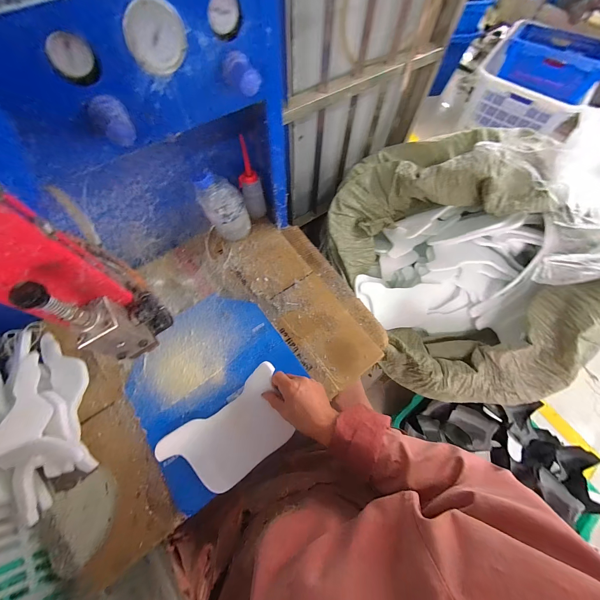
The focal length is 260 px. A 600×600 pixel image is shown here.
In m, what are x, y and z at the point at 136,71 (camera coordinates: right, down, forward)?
(-0.175, -0.246, 0.281)

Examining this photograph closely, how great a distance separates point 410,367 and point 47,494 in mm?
734

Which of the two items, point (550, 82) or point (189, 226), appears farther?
point (550, 82)

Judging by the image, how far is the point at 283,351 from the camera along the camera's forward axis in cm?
52.8

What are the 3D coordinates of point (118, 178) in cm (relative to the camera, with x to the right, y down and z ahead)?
(-30.4, -20.4, 43.8)

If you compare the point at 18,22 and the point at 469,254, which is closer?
the point at 18,22

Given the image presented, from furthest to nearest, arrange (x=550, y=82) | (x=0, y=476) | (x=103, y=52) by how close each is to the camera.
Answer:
(x=550, y=82)
(x=0, y=476)
(x=103, y=52)

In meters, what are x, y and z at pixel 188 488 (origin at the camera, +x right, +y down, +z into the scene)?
(-0.185, 0.313, 0.436)

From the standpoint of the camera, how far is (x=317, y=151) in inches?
27.56

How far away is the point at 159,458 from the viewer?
0.42 meters

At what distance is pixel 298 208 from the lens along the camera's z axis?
88.3 cm

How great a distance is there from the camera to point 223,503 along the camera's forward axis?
49.0cm

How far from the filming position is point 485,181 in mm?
629

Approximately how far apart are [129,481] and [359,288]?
59.6cm

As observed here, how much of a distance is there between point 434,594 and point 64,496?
0.56m

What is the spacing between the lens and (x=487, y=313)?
2.271ft

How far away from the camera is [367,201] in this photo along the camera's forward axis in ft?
2.35

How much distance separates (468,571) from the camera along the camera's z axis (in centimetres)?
18.5

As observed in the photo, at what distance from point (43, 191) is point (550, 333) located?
93.1cm

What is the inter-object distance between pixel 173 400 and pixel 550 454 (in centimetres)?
105.5

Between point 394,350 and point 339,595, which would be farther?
point 394,350

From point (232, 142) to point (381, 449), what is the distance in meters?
0.59

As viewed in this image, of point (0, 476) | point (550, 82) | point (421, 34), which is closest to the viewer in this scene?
point (0, 476)
